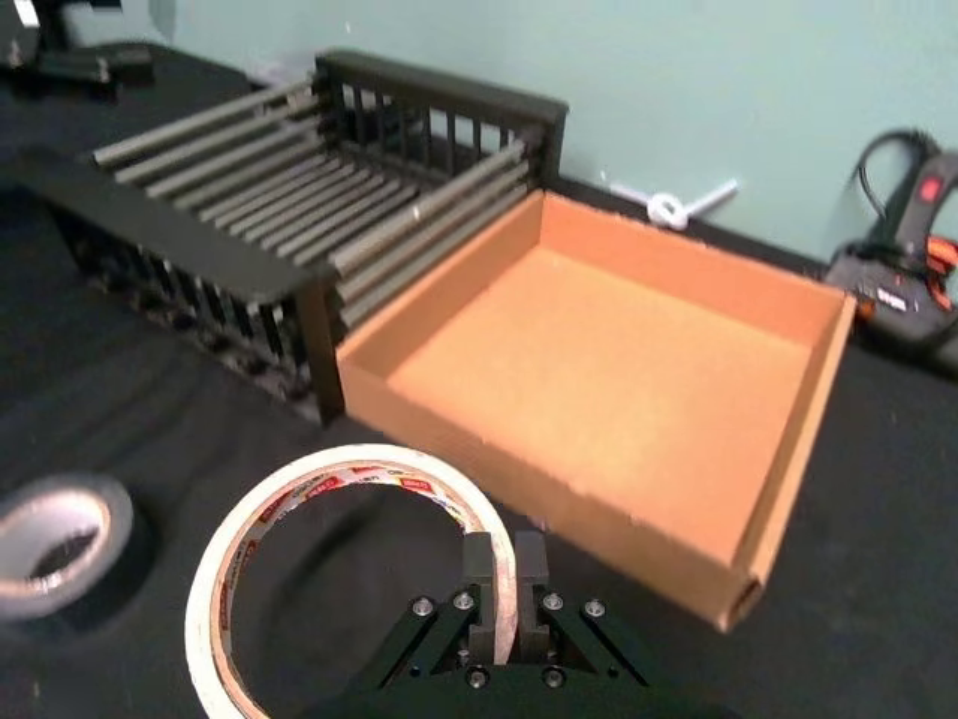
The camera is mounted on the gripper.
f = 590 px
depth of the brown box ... 324 mm.
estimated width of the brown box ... 203 mm.
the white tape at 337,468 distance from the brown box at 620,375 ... 184 mm.
